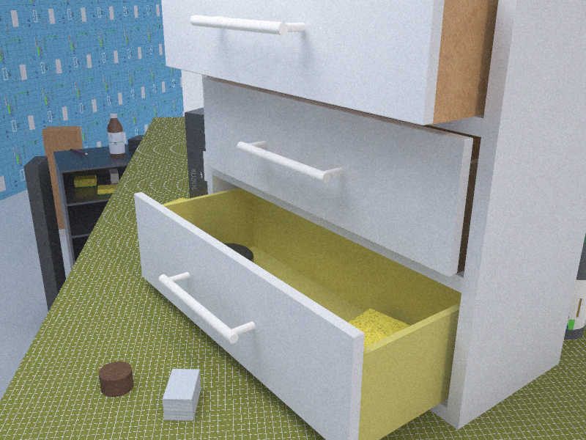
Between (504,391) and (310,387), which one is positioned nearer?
(310,387)

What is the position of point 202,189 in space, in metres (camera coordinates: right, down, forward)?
(-0.173, -0.058, 1.118)

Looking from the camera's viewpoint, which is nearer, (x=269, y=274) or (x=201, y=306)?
(x=269, y=274)

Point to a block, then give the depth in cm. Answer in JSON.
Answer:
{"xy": [182, 394], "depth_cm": 60.1}

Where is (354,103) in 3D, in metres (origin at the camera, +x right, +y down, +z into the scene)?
(0.054, -0.102, 0.514)

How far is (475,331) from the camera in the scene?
55.6 centimetres

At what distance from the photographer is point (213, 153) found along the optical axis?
0.856 m

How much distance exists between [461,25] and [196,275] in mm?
418

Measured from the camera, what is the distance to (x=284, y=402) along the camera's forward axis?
1.983ft

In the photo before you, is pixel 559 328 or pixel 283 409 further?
pixel 559 328

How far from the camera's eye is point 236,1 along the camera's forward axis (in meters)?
0.625

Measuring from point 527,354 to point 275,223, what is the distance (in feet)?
1.350

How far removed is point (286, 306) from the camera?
0.561 m

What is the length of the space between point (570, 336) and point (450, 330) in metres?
0.264

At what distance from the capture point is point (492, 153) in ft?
1.612

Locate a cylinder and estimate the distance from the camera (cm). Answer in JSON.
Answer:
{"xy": [116, 379], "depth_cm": 63.3}

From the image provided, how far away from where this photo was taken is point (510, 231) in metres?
0.542

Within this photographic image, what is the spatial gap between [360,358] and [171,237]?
340 mm

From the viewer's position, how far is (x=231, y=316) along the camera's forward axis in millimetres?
659
